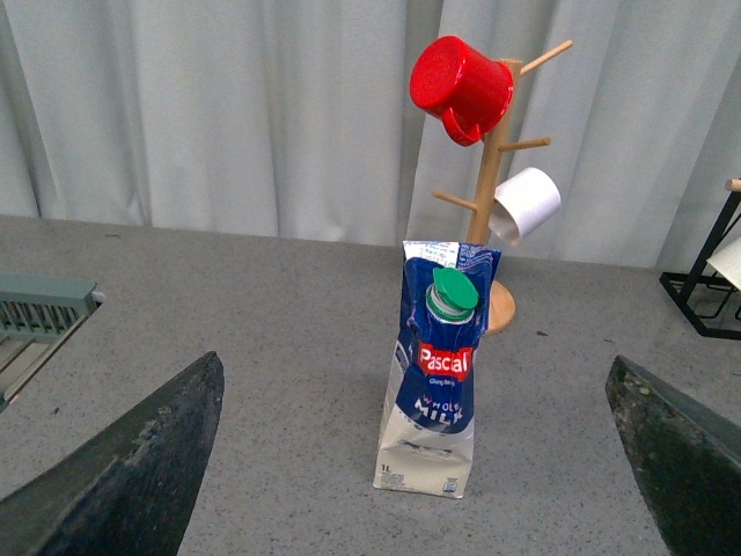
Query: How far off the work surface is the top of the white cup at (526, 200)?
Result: 17.0 cm.
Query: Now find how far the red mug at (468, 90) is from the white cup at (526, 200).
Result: 16.2 cm.
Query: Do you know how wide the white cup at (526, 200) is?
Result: 8.6 cm.
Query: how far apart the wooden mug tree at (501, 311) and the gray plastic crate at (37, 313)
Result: 59.0 cm.
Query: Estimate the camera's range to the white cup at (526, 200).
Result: 51.0 cm.
